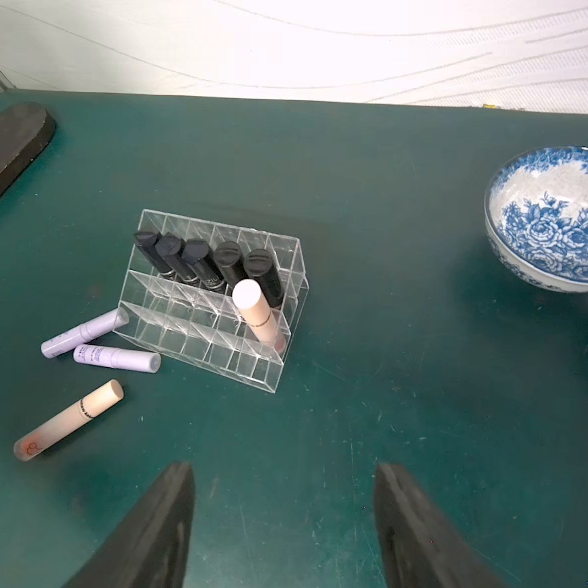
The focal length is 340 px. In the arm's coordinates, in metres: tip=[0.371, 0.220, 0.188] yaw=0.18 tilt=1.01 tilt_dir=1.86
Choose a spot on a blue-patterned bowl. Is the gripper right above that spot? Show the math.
Blue-patterned bowl: pixel (582, 216)
Spot straight below the gripper: (319, 497)
Gap right in the picture ≈ 0.230 m
Gap up in the picture ≈ 0.189 m
Picture right, in the arm's axes = (cos(yaw), sin(yaw)) = (cos(0.18), sin(0.18)) = (0.984, 0.179)
Picture up, in the arm's axes = (-sin(yaw), cos(yaw)) = (-0.179, 0.984)
Move = gap right × picture right + gap up × picture up = 0.230 × (0.984, 0.179) + 0.189 × (-0.179, 0.984) = (0.192, 0.227) m
Target = tip + move = (0.371, 0.220) + (0.192, 0.227) = (0.563, 0.447) m
Distance to move = √(0.192² + 0.227²) = 0.297 m
Lined up (within 0.02 m)? 0.297 ≥ 0.02, so no
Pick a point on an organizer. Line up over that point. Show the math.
Organizer: pixel (164, 316)
Spot straight below the gripper: (319, 497)
Gap right in the picture ≈ -0.139 m
Gap up in the picture ≈ 0.140 m
Picture right, in the arm's axes = (cos(yaw), sin(yaw)) = (cos(0.18), sin(0.18)) = (0.984, 0.179)
Picture up, in the arm's axes = (-sin(yaw), cos(yaw)) = (-0.179, 0.984)
Move = gap right × picture right + gap up × picture up = -0.139 × (0.984, 0.179) + 0.140 × (-0.179, 0.984) = (-0.162, 0.113) m
Target = tip + move = (0.371, 0.220) + (-0.162, 0.113) = (0.209, 0.333) m
Distance to move = √((-0.162)² + 0.113²) = 0.198 m
Lined up already (within 0.02 m)? 0.198 ≥ 0.02, so no
